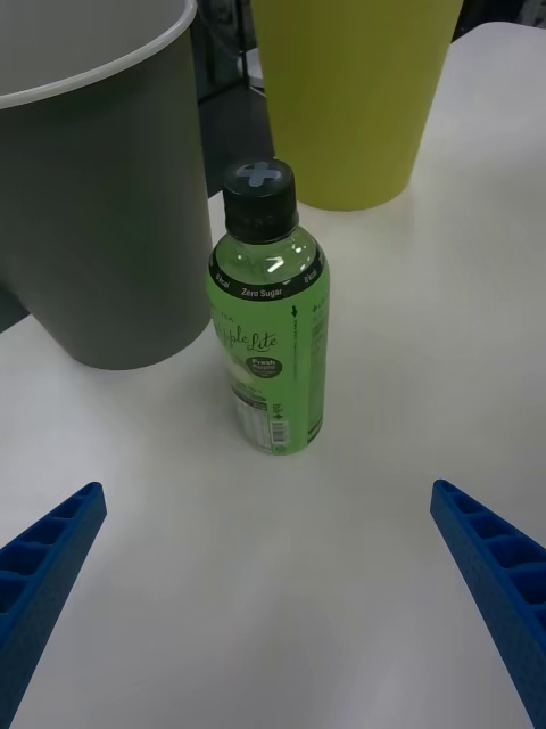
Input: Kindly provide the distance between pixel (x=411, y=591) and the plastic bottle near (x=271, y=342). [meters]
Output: around 0.182 metres
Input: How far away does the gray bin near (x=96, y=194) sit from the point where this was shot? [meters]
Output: around 0.249 metres
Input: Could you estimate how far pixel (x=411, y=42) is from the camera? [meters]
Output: around 0.359 metres
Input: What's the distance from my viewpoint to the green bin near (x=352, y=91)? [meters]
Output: around 0.386 metres
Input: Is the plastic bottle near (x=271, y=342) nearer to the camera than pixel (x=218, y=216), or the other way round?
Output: the plastic bottle near (x=271, y=342)
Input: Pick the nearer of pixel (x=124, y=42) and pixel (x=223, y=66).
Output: pixel (x=124, y=42)
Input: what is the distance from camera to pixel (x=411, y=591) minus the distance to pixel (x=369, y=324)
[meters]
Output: around -0.126 metres
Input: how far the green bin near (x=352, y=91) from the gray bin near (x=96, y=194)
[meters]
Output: around 0.260 metres
